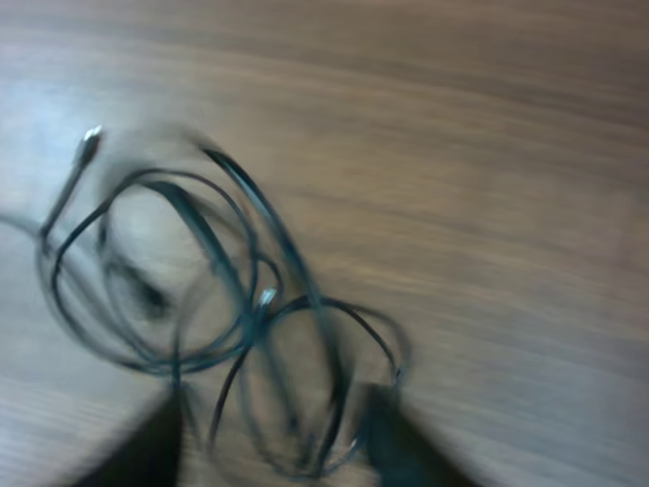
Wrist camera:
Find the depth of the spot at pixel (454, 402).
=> 32 centimeters.
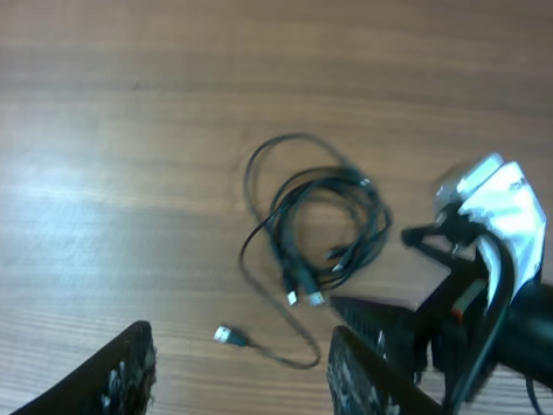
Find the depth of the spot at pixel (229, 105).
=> 44 centimeters.
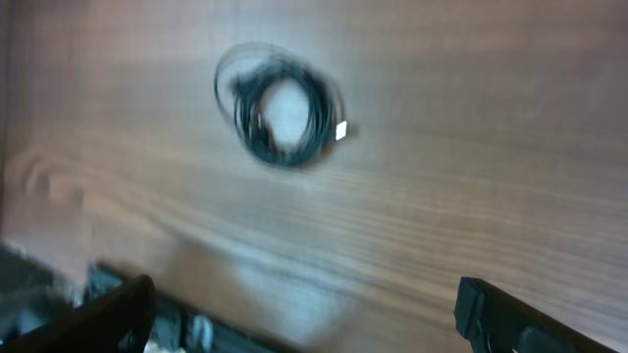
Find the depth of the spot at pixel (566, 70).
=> 26 centimeters.
